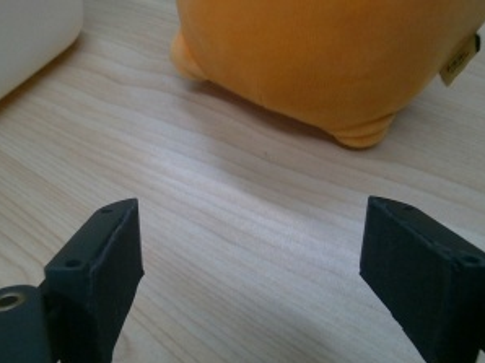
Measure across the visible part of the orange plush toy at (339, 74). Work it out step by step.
Real size ≈ 12.3 cm
Opposite edges: (183, 74), (454, 74)
Size in pixels = 454 − 183 = 271 px
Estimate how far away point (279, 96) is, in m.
0.152
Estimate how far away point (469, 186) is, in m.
0.155
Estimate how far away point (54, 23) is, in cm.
19.4
